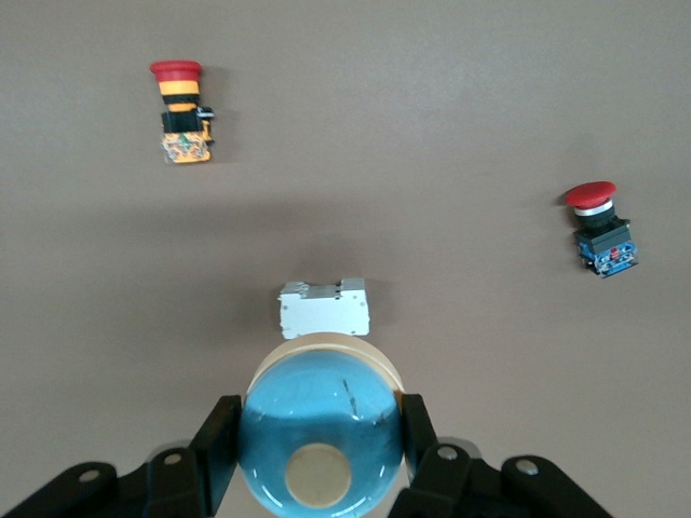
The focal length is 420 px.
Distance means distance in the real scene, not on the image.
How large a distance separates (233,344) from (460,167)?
27.2 cm

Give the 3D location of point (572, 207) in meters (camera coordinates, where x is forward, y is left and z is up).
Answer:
(0.375, -0.203, 0.048)

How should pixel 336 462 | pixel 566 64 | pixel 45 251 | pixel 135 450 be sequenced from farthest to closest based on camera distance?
pixel 135 450 → pixel 45 251 → pixel 566 64 → pixel 336 462

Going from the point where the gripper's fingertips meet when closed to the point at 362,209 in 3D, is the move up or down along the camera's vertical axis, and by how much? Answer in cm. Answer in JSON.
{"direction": "up", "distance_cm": 10.5}

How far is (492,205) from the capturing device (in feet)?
1.229

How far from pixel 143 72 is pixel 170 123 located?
0.193 feet

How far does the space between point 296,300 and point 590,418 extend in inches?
13.06

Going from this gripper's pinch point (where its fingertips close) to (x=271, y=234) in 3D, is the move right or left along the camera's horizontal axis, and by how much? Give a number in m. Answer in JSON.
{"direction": "left", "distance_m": 0.059}

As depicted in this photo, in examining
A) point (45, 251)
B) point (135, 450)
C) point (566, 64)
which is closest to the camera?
point (566, 64)

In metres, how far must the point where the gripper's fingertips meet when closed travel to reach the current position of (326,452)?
0.040

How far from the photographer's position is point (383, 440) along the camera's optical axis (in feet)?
0.427

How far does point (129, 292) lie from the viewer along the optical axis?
397 millimetres

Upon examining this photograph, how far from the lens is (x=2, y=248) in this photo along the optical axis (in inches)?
15.21

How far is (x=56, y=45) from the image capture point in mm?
340

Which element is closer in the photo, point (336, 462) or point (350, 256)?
point (336, 462)

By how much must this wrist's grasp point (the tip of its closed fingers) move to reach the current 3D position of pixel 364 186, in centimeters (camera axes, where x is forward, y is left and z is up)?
(20.7, -2.5, 12.6)

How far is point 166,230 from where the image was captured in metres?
0.381

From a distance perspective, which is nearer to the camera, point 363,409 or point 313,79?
point 363,409

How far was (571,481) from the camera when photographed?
0.099 m

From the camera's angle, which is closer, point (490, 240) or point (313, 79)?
point (313, 79)

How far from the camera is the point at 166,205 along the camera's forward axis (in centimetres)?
37.5

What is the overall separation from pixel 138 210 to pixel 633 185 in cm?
44.4

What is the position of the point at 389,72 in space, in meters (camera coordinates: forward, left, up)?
(0.346, -0.034, 0.156)

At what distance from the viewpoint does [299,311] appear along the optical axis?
0.365 m

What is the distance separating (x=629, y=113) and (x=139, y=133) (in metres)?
0.420

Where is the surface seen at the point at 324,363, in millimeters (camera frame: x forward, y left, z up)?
(139, 8, -34)

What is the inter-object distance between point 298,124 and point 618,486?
19.97 inches
